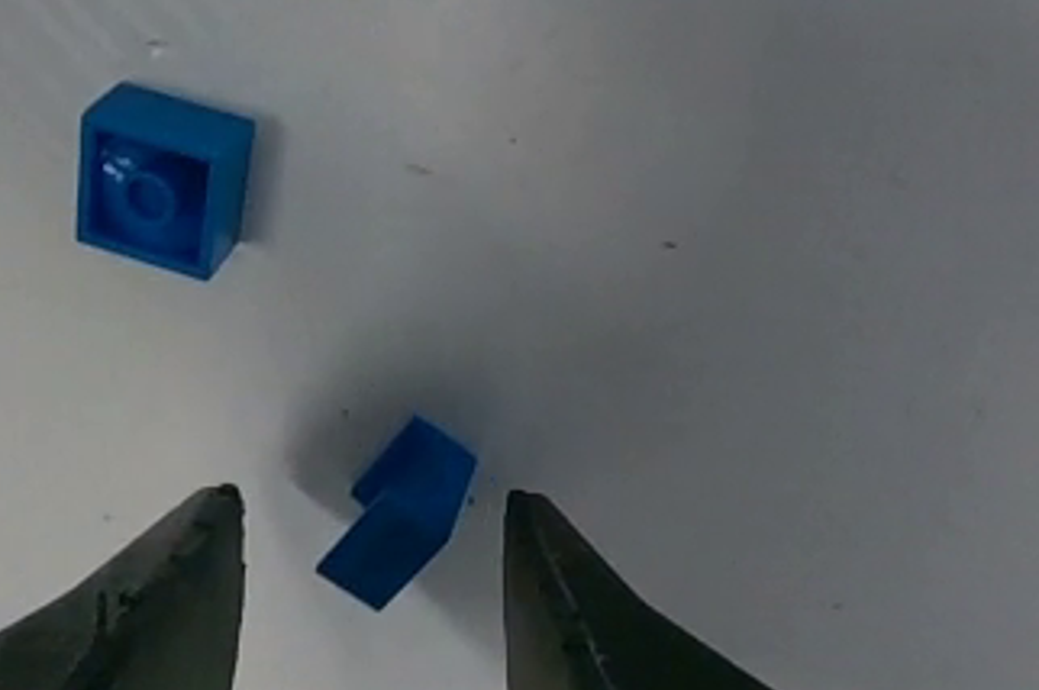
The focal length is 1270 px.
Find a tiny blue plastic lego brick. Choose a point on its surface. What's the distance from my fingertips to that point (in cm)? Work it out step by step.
Where the fingertips would meet: pixel (367, 521), depth ~ 14.9 cm
Tiny blue plastic lego brick: pixel (162, 159), depth ~ 13.3 cm
Ahead = object depth - fingertip depth = 13.3 - 14.9 = -1.6 cm
Right of the fingertips ~ -2.1 cm
Down from the fingertips ~ -4.0 cm
Distance = sqrt(ahead**2 + right**2 + down**2) = sqrt((-1.6)**2 + (-2.1)**2 + (-4.0)**2) = 4.8 cm
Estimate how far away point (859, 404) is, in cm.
13.5
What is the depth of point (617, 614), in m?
0.103
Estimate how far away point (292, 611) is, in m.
0.175
